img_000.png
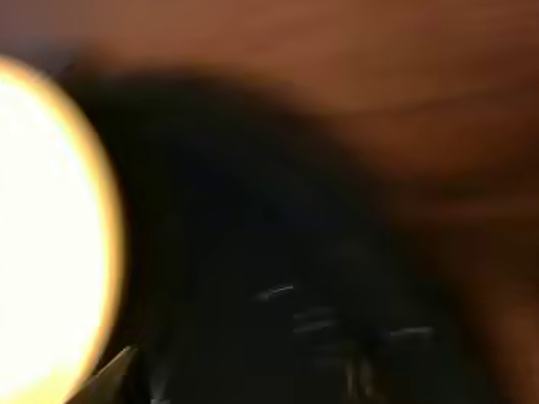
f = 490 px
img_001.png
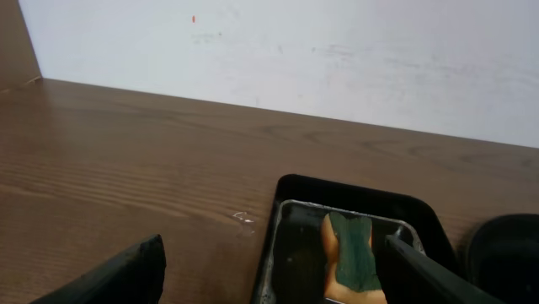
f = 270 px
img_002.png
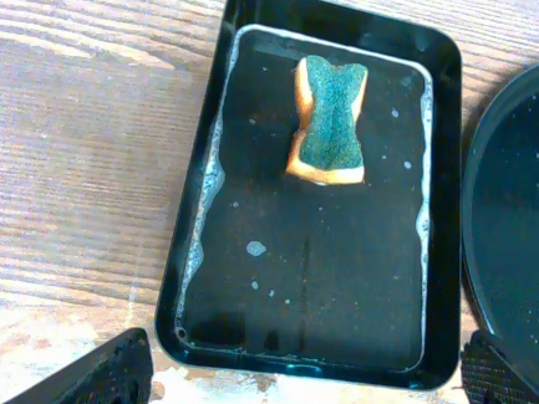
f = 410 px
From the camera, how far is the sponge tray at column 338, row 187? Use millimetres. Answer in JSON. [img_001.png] {"result_mm": 339}
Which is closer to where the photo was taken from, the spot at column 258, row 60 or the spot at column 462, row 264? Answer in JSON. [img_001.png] {"result": "spot at column 462, row 264"}
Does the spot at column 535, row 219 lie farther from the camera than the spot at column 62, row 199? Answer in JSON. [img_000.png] {"result": false}
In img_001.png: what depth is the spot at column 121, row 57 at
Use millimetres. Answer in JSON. {"result_mm": 580}
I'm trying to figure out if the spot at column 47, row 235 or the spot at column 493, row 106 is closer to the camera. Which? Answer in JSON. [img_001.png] {"result": "spot at column 47, row 235"}
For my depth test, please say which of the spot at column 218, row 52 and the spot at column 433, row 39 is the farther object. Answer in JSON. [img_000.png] {"result": "spot at column 218, row 52"}
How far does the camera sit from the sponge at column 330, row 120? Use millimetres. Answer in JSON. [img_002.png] {"result_mm": 287}
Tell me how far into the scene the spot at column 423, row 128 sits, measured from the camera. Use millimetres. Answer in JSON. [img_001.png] {"result_mm": 608}
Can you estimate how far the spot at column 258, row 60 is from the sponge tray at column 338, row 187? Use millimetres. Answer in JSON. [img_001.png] {"result_mm": 334}
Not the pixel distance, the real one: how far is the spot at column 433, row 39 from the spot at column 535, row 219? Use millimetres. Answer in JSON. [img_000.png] {"result_mm": 80}
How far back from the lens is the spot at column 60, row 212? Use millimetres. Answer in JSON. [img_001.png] {"result_mm": 297}
